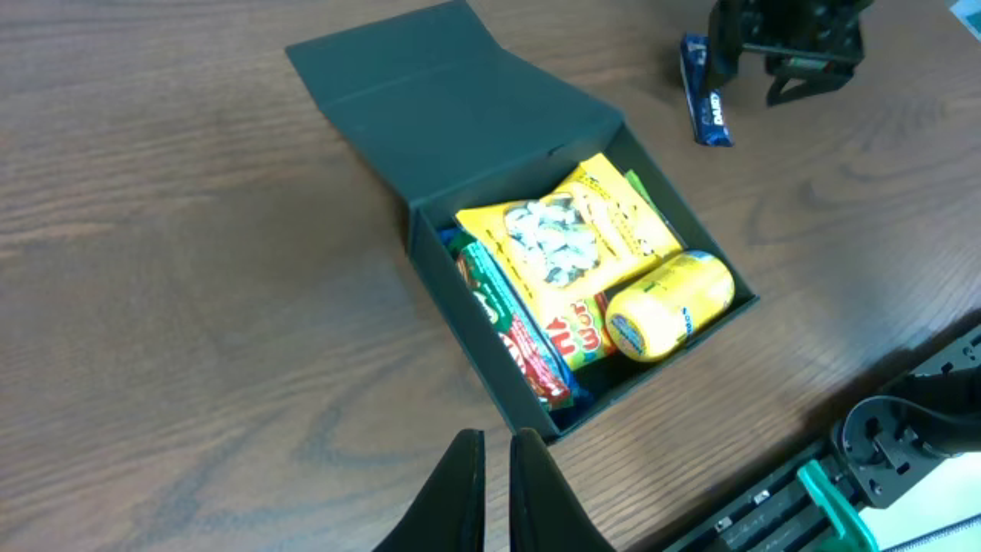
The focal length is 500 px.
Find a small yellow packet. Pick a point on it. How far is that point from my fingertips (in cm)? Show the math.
Where the fingertips would meet: at (489, 452), depth ≈ 9.5 cm
Small yellow packet: at (574, 239), depth ≈ 39.6 cm
Forward = object depth − fingertip depth = 39.6 − 9.5 = 30.1 cm
Right of the fingertips ≈ 6.4 cm
Down from the fingertips ≈ -6.3 cm
Distance = √(forward² + right² + down²) = √(30.1² + 6.4² + (-6.3)²) = 31.4 cm
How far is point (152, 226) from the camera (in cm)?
38.1
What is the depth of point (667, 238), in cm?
41.5
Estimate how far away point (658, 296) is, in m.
0.353
